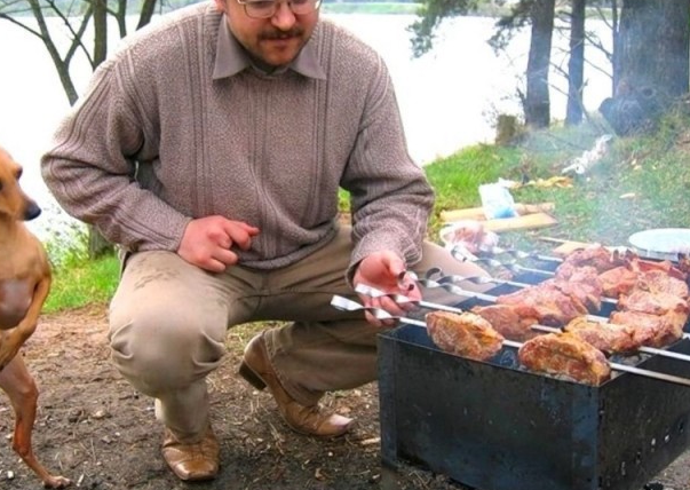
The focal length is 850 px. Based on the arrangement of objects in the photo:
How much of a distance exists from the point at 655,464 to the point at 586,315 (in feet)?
1.33

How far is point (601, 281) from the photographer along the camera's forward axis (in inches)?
98.5

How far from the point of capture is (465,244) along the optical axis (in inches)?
118

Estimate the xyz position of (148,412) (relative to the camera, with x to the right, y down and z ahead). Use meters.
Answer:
(-0.84, 0.71, 3.62)

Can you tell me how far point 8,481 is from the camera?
3.09 m

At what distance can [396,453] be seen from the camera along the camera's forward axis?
2.22 m

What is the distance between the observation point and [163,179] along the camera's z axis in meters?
3.00

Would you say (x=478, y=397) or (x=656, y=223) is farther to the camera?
(x=656, y=223)

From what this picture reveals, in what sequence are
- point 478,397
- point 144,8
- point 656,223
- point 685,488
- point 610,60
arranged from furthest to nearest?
point 610,60 → point 144,8 → point 656,223 → point 685,488 → point 478,397

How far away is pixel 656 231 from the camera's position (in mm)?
4240

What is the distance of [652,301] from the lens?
2214 mm

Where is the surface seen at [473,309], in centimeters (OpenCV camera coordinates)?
(34, 17, 231)

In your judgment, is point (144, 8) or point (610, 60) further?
point (610, 60)

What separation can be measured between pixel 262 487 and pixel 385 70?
1.59m

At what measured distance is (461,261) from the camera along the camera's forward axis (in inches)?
127

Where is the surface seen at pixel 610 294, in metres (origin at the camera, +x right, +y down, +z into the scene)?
(0.76, 0.14, 2.46)

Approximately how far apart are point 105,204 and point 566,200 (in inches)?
196

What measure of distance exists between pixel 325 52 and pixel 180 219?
80cm

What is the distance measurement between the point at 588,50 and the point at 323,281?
24.0 meters

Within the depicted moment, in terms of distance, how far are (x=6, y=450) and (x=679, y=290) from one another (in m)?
2.53

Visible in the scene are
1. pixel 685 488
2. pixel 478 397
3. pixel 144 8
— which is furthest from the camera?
pixel 144 8

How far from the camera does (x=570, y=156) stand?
30.2ft

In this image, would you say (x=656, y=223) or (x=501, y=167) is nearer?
(x=656, y=223)
